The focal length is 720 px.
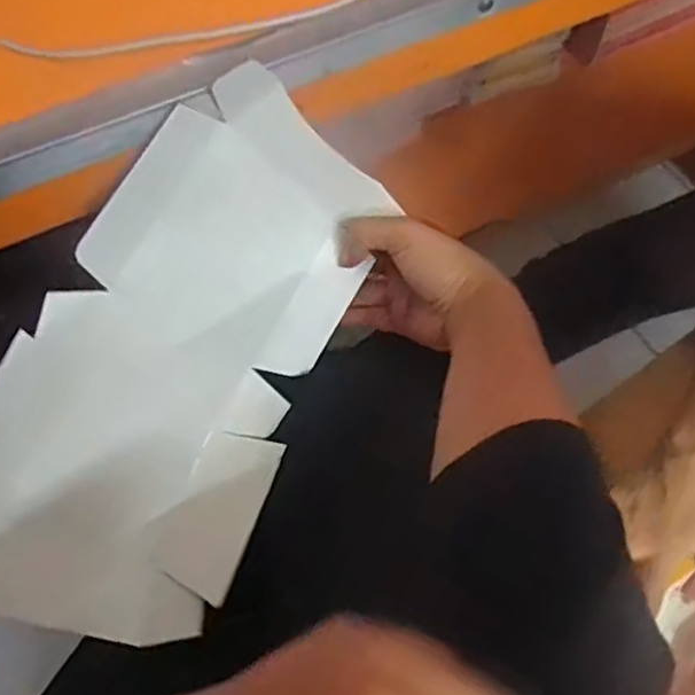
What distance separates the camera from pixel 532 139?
1.204 meters

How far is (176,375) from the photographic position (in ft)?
1.405

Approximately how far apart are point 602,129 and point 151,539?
1.071 metres

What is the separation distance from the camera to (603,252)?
88.8 cm

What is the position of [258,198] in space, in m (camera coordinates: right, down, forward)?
(-0.052, -0.086, 0.420)

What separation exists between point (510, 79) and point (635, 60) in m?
0.206

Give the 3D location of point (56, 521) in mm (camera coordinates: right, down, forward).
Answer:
(-163, 97, 394)

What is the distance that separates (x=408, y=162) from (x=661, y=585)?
2.541 feet

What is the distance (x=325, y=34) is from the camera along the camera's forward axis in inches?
15.33

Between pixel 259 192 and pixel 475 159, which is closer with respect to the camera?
pixel 259 192

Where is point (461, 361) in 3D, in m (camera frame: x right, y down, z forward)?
(0.062, 0.008, 0.395)

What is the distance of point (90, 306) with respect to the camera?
14.99 inches

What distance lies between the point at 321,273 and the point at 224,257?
2.72 inches

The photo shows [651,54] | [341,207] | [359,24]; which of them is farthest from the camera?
[651,54]

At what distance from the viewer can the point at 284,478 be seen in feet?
1.462

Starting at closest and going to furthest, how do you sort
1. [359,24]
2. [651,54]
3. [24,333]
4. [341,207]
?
[24,333], [359,24], [341,207], [651,54]

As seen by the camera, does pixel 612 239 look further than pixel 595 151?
No

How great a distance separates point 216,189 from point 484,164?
0.874m

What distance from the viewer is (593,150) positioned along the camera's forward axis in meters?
1.237

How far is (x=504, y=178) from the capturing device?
1215mm

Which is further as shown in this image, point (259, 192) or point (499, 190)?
point (499, 190)

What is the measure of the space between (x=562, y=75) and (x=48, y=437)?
1.043 meters

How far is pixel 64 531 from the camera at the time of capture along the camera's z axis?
39.6 cm
